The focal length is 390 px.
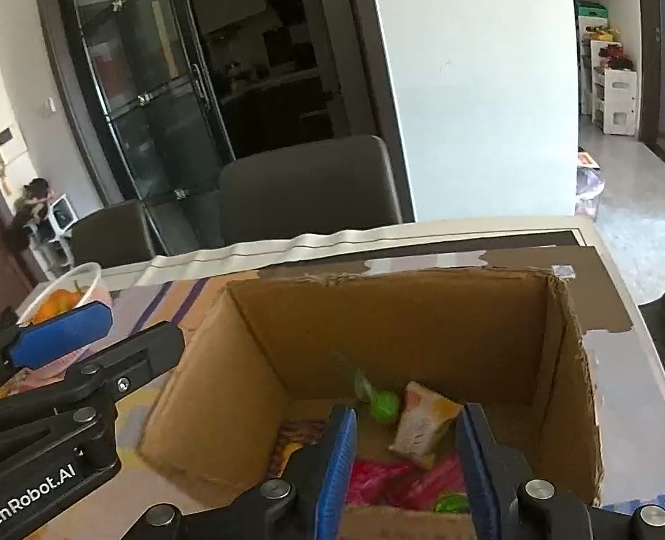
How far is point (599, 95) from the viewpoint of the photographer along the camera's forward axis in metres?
2.593

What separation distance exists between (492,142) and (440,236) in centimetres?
81.9

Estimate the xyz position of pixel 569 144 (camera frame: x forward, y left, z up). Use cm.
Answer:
(109.5, -76.9, 44.9)

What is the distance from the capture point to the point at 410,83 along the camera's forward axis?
1.138m

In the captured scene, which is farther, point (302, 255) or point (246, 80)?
point (246, 80)

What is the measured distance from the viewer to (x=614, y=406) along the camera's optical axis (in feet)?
0.847

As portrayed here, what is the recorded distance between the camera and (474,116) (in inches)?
45.07

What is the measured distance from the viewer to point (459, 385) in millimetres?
287

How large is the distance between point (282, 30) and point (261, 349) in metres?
3.633

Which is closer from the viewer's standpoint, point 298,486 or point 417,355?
point 298,486

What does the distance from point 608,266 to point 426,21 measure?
0.973m

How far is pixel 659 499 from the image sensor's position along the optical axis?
17.7 centimetres

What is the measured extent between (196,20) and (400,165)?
1048mm

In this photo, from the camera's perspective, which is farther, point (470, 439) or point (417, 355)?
point (417, 355)

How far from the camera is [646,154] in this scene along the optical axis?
2.229 metres

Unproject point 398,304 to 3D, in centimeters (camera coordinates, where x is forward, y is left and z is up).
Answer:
(25.1, -4.2, -2.2)

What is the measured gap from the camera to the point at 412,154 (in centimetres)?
128.3

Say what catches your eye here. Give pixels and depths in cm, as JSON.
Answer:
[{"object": "orange-white packet", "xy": [423, 426], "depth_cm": 26.6}, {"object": "open cardboard box", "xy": [401, 318], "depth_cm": 25.8}, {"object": "green sweet", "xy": [385, 405], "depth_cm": 30.3}]
